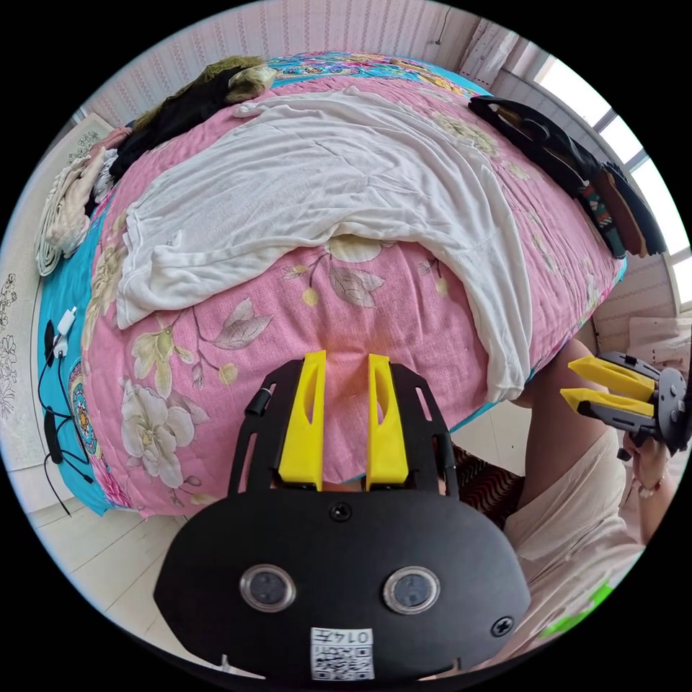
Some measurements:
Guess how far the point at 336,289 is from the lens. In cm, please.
17.1 cm or so.
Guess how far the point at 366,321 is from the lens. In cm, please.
Looks like 17.2 cm.
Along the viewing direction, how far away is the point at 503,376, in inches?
7.3 in from the camera.
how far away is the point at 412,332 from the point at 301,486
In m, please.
Close to 0.151 m.
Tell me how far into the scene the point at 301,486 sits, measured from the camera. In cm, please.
About 6.0 cm from the camera.
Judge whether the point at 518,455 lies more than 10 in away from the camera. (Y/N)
Y
